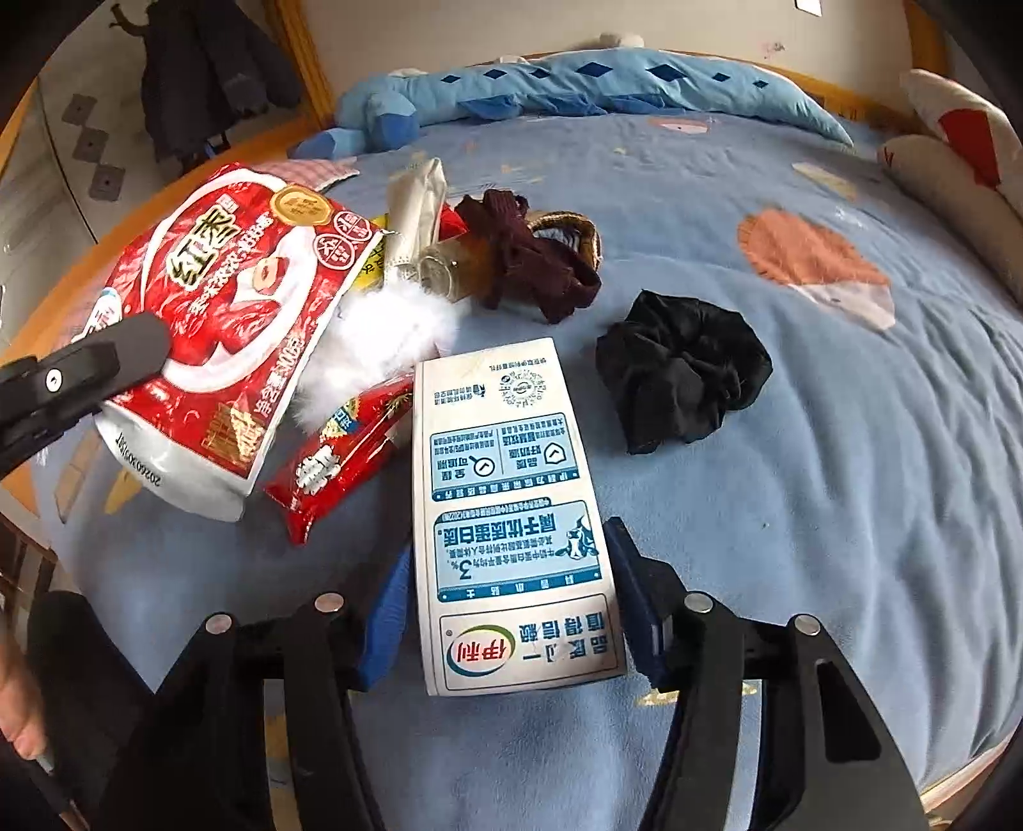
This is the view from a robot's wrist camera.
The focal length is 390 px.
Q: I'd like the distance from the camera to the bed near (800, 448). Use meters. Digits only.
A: 0.129
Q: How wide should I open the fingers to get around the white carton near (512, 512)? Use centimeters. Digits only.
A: 5.1
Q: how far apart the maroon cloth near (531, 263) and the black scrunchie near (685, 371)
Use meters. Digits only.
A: 0.089
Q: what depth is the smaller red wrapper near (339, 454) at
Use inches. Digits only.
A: 5.9
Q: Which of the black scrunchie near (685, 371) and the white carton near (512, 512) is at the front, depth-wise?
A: white carton
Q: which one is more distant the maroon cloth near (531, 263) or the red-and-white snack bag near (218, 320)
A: maroon cloth
